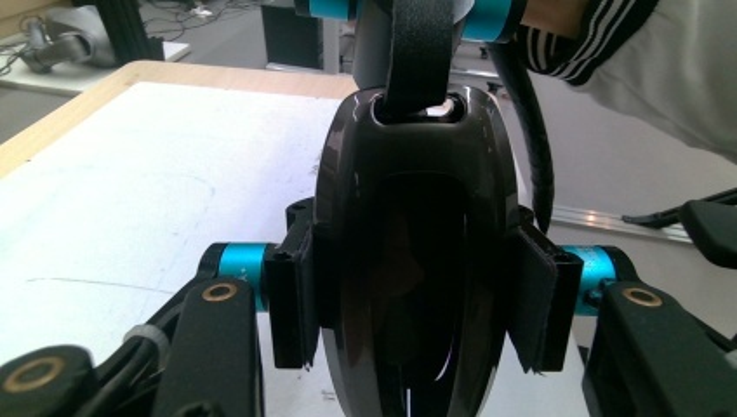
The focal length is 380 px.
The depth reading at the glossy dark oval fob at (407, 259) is 8cm.
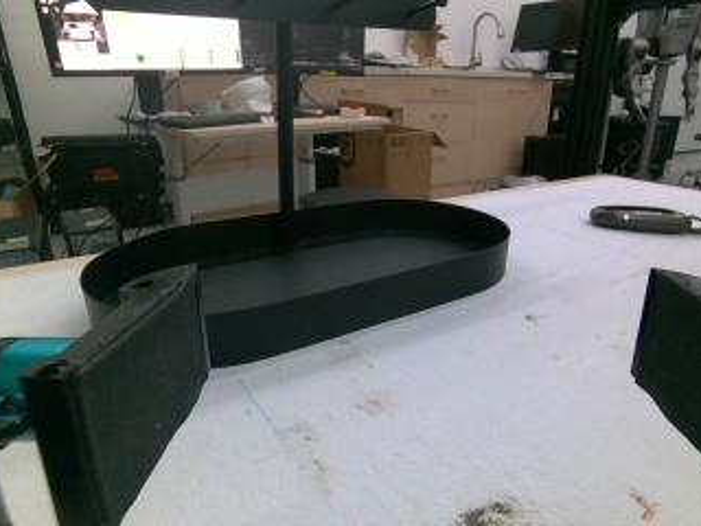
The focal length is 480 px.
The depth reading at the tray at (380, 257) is 39cm.
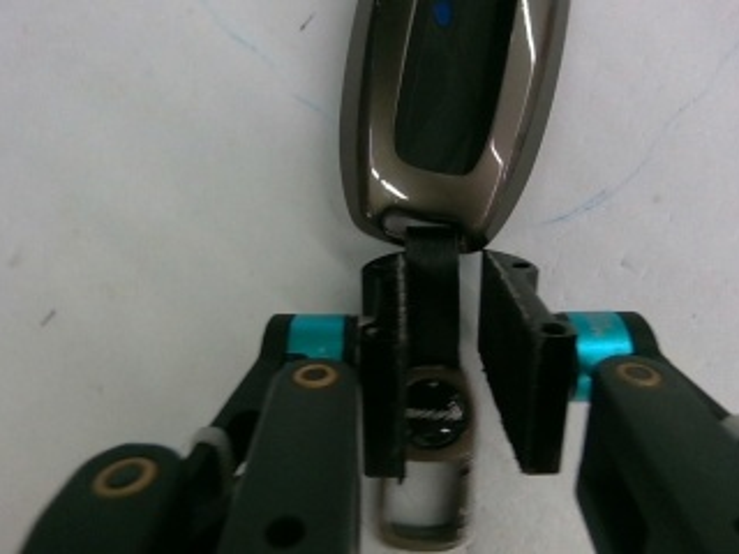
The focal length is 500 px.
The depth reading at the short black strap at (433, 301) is 8cm.
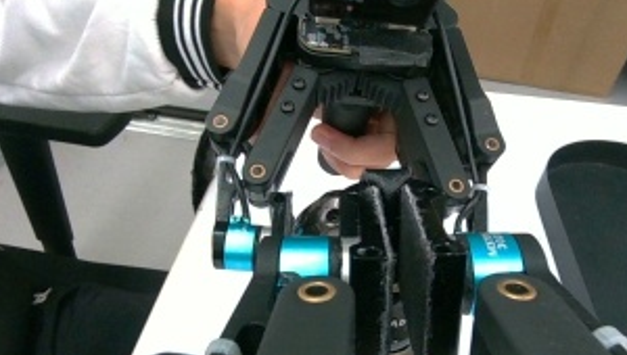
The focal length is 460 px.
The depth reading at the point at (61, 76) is 32cm.
